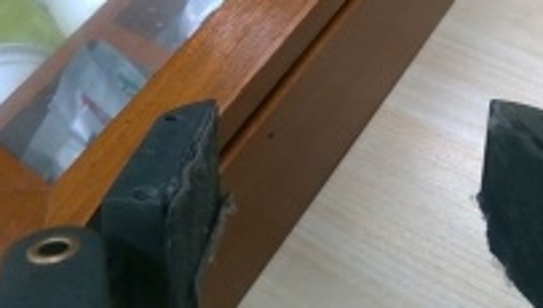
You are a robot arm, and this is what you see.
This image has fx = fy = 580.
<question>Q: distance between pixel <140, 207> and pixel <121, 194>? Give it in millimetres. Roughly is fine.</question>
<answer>about 4 millimeters</answer>
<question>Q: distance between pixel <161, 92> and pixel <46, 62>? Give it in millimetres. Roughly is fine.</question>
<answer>about 47 millimeters</answer>
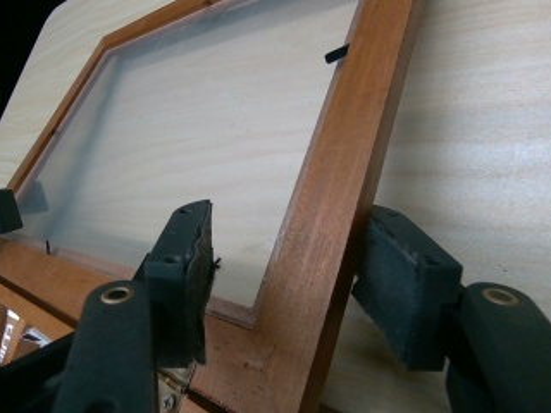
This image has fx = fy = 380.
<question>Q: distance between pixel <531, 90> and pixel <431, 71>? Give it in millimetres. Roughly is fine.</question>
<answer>about 33 millimeters</answer>
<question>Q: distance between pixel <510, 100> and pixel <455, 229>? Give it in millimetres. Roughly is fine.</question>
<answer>about 45 millimeters</answer>
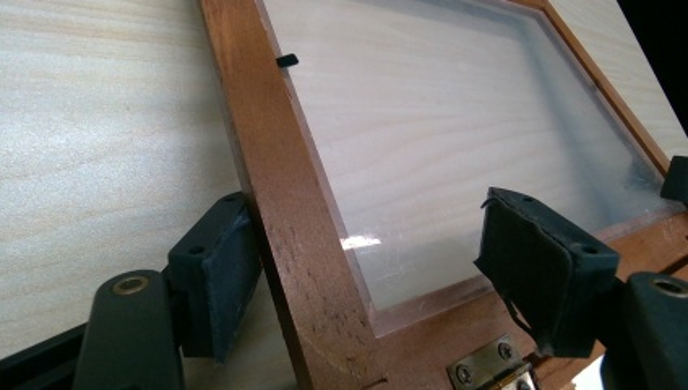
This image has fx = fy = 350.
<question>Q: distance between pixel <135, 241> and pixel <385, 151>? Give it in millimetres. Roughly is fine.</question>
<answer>about 102 millimeters</answer>
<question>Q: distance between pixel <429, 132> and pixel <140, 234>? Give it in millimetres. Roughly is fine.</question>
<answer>about 134 millimeters</answer>
